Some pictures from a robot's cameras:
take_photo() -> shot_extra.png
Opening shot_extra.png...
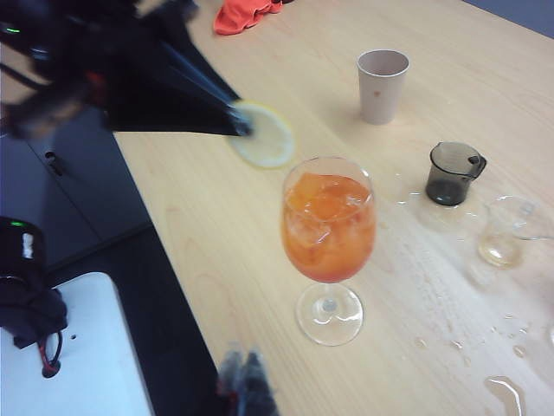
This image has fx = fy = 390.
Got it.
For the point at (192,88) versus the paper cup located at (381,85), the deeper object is the paper cup located at (381,85).
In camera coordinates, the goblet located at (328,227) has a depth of 11.1 inches.
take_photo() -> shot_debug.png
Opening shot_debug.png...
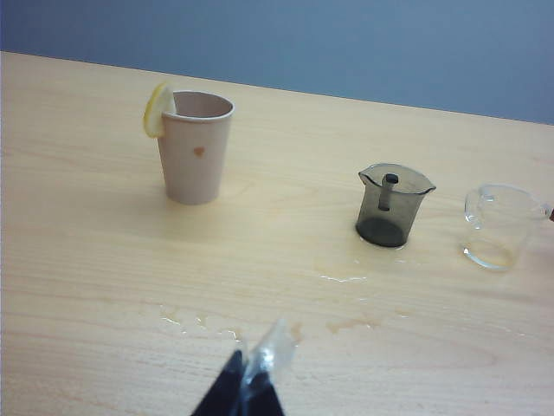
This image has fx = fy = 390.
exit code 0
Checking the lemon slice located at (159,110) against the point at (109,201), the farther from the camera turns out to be the point at (109,201).
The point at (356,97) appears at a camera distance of 29.5 inches.
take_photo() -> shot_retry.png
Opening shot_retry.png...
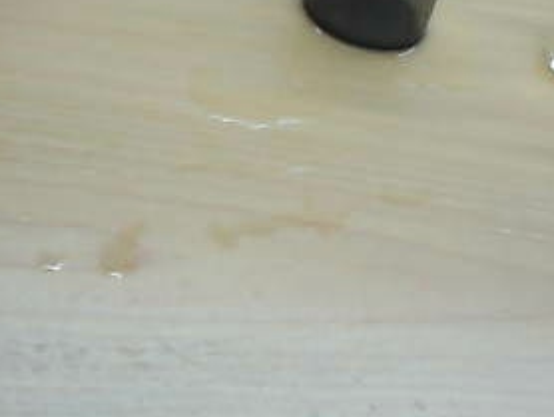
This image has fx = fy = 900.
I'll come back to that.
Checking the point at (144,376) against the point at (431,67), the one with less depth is the point at (144,376).
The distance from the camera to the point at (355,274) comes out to 10.2 inches.
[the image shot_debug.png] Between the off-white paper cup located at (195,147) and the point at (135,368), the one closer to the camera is the point at (135,368).
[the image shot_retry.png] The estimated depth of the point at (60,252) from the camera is 9.6 inches.
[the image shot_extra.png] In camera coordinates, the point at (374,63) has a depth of 23.9 inches.
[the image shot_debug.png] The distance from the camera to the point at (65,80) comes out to 25.0 inches.
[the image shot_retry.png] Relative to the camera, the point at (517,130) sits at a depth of 12.7 inches.
